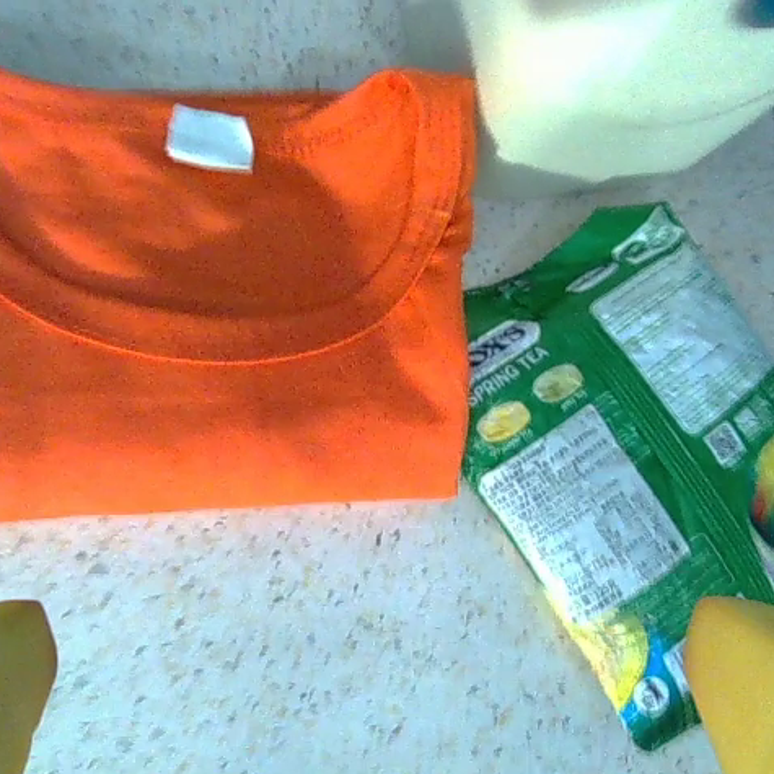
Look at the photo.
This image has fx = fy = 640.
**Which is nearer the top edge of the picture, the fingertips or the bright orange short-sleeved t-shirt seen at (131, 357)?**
the bright orange short-sleeved t-shirt seen at (131, 357)

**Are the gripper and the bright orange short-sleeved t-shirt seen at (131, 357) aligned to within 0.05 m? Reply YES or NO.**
NO

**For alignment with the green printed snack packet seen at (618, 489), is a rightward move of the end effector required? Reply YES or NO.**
YES

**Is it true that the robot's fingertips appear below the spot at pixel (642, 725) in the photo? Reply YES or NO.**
NO

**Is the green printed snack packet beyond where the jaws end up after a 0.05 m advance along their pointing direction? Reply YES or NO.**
YES

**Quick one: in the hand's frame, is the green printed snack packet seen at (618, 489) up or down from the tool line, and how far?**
0.050 m down

